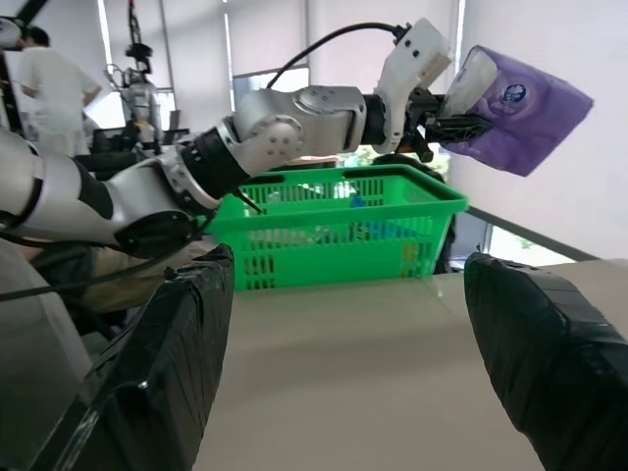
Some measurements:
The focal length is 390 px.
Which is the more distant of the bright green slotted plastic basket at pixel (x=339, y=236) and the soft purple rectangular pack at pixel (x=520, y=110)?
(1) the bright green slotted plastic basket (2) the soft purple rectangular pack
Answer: 1
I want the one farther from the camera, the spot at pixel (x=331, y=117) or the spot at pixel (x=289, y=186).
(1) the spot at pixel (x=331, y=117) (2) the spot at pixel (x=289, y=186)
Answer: 2
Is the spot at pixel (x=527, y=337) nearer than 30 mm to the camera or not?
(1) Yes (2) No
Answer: 2
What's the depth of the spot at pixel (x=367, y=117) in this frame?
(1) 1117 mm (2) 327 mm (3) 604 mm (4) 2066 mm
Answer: 2
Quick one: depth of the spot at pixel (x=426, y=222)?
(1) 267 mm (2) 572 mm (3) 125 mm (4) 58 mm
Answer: 2
